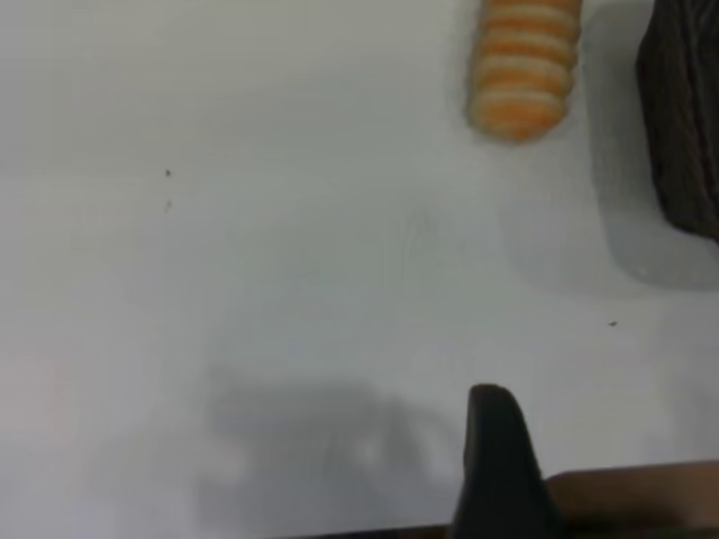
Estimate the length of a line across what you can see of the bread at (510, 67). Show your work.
Physical size ≈ 6.0 cm
Opposite edges: (472, 64), (571, 73)
Apparent size = √((571 - 472)² + (73 - 64)²) = 99 px
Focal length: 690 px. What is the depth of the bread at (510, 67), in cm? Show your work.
Distance = focal length · physical size / apparent size = 690 · 6.0 / 99 = 41.8 cm
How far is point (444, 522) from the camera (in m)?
0.414
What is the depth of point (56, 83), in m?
0.450
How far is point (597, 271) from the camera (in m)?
0.442
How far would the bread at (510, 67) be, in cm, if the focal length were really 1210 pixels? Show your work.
Distance = focal length · physical size / apparent size = 1210 · 6.0 / 99 = 73.3 cm
